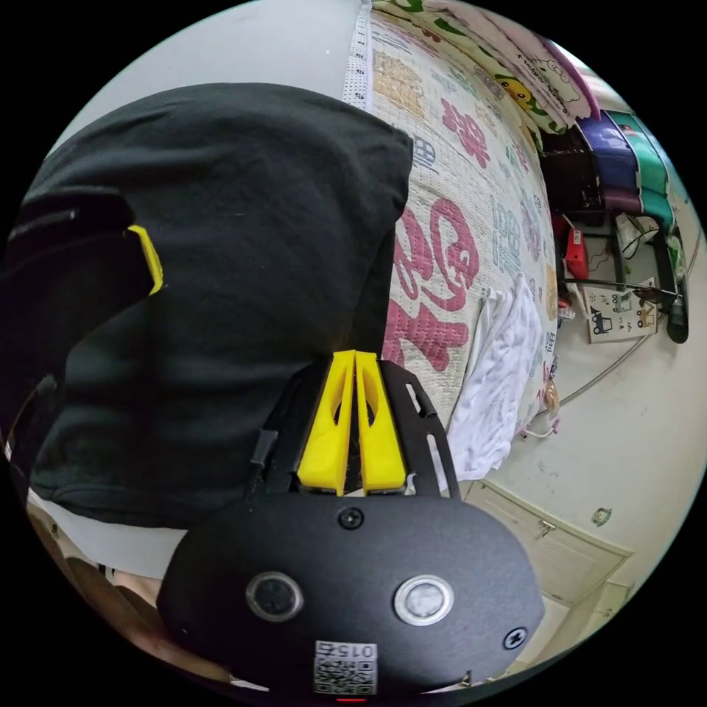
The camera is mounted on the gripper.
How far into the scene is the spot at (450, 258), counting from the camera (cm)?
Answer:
28.5 cm
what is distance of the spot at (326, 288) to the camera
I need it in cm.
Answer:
17.2 cm
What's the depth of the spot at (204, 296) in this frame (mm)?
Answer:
125 mm
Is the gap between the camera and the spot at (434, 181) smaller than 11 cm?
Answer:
no
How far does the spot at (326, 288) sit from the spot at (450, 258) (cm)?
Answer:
23.1 cm
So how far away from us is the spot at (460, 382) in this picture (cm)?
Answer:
36.4 cm
